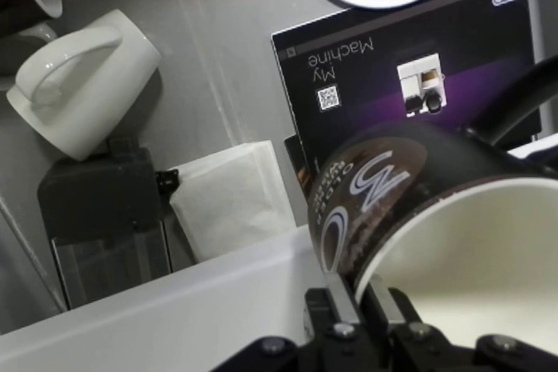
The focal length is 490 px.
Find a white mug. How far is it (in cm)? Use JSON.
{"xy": [84, 75], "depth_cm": 34.6}
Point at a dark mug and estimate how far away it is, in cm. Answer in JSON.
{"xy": [470, 264], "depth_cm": 21.2}
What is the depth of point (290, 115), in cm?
42.9
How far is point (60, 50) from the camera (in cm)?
31.7
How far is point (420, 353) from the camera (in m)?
0.117
